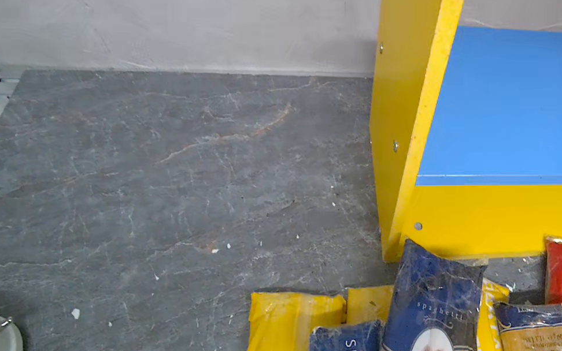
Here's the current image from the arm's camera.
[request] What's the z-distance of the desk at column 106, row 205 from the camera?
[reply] The desk at column 106, row 205 sits about 49.6 centimeters away.
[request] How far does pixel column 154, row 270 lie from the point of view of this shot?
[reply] About 43.9 centimeters from the camera.
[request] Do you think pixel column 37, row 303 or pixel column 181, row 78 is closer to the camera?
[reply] The closer one is pixel column 37, row 303.
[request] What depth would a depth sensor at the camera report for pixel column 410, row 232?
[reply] Approximately 41.6 centimeters.
